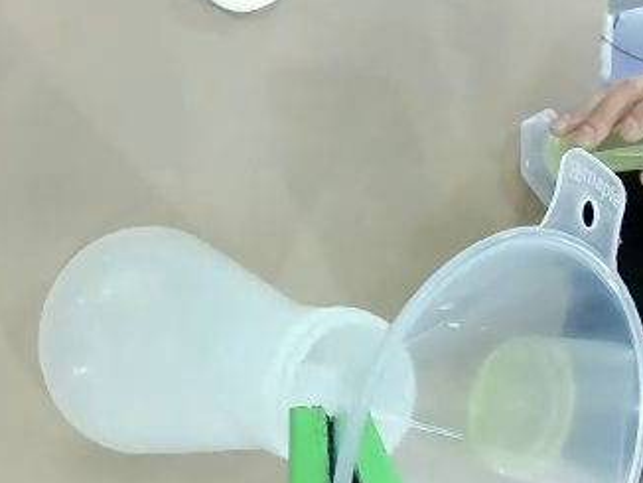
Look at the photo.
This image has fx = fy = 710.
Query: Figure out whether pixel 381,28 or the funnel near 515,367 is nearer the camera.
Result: funnel near 515,367
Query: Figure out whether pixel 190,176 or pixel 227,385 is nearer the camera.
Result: pixel 227,385
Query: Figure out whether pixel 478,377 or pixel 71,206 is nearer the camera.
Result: pixel 478,377
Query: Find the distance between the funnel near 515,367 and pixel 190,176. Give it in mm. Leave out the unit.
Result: 206
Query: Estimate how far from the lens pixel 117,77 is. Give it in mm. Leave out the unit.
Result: 326
